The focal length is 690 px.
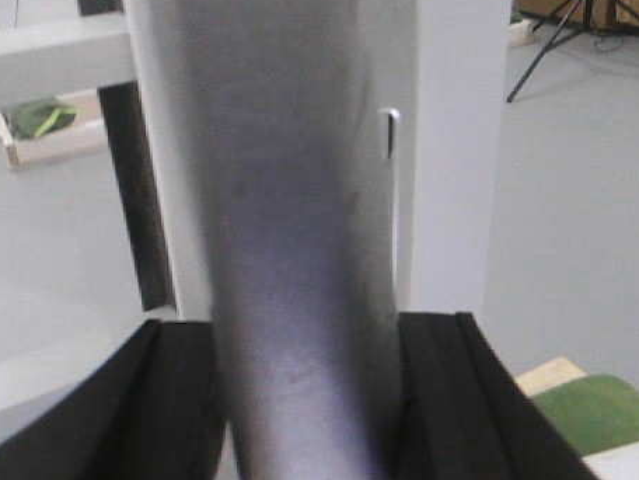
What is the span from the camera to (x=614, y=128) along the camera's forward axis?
2091mm

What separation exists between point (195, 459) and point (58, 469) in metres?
0.017

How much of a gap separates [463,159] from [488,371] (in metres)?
0.176

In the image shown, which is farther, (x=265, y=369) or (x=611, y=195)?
(x=611, y=195)

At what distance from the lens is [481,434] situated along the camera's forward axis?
84mm

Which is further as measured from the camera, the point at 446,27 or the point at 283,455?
the point at 446,27

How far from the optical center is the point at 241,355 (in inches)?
3.97

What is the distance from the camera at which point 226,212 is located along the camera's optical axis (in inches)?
3.58

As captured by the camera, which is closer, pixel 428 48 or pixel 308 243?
pixel 308 243

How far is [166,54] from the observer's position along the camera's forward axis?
8.2cm

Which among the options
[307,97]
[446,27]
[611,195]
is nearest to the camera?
[307,97]

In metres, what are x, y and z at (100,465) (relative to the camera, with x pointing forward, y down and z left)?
(0.076, 0.024, 0.023)

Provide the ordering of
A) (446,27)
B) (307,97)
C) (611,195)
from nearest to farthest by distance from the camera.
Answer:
1. (307,97)
2. (446,27)
3. (611,195)

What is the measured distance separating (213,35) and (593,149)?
2105mm

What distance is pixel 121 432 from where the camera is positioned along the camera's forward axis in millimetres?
84

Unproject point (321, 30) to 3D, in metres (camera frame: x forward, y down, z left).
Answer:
(0.081, -0.025, 0.000)

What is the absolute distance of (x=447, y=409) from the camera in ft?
0.290

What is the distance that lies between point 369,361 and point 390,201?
0.076 ft

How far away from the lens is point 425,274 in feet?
0.938

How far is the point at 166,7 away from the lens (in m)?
0.079

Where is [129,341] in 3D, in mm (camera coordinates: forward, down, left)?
(103, 15, 28)

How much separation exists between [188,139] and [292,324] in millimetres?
30
